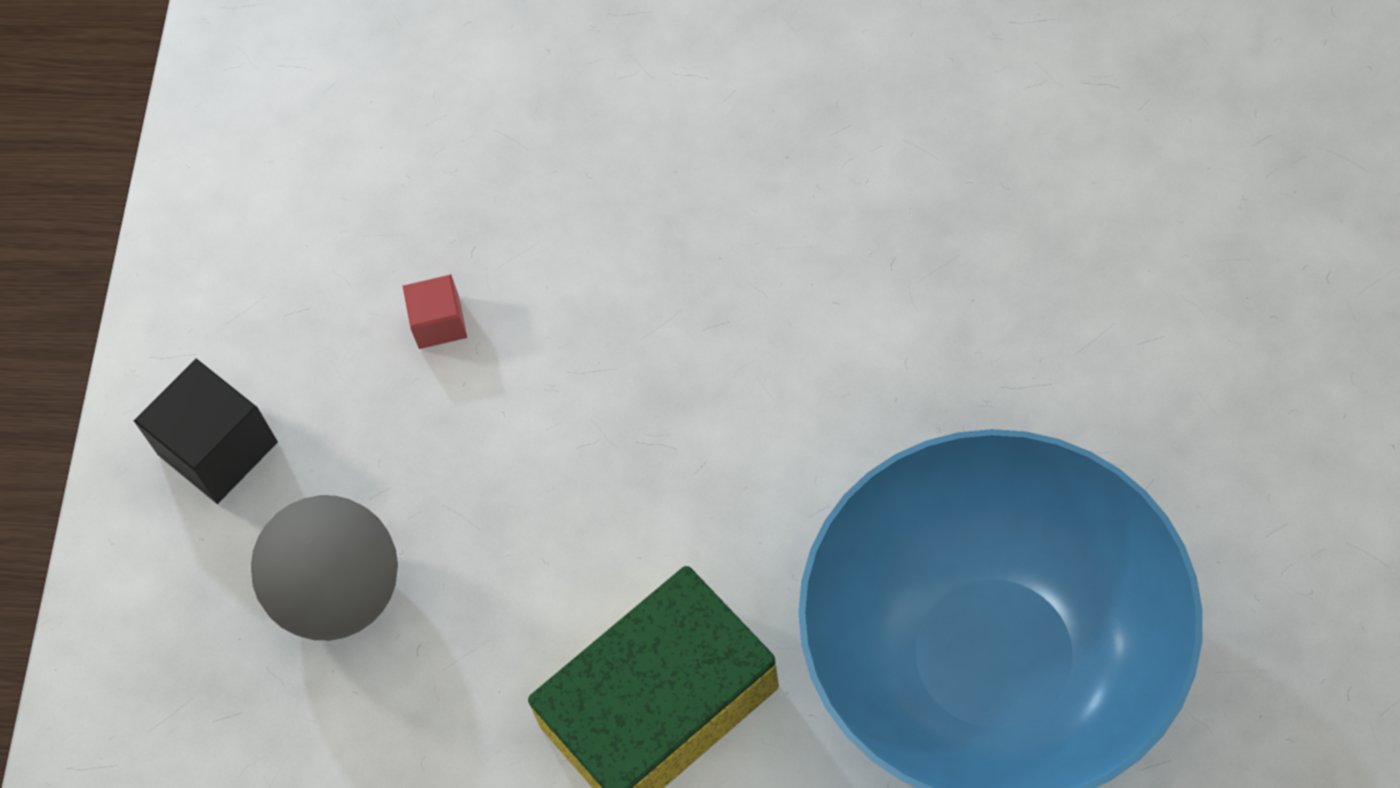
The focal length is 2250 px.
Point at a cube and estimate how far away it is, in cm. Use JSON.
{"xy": [206, 430], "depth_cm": 106.1}
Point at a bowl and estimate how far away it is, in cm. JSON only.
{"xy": [1000, 615], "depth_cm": 103.2}
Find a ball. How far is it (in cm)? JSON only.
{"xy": [324, 567], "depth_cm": 100.2}
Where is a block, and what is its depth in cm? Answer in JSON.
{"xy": [434, 311], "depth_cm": 109.9}
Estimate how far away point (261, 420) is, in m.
1.076
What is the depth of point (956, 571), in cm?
104.1
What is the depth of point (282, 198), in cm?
116.3
